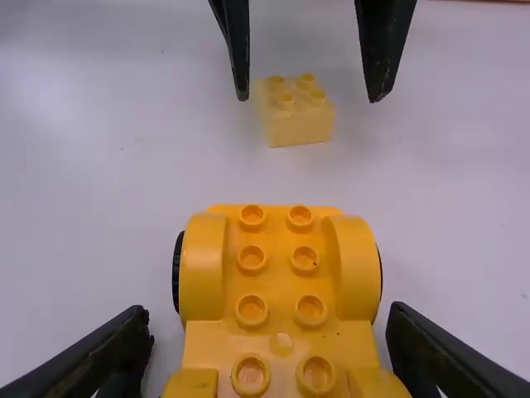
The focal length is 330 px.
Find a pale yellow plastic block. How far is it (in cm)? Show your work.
Pixel: (294, 124)
Endpoints: (259, 113), (333, 106)
Span in the image = sqrt((333 - 259)^2 + (113 - 106)^2) = 74 px
True span ≈ 3.7 cm
Distance = focal length * true span / span in the image = 330 * 3.7 / 74 = 16.5 cm
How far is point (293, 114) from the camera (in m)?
0.159
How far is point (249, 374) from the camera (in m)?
0.069
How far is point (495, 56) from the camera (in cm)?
24.8
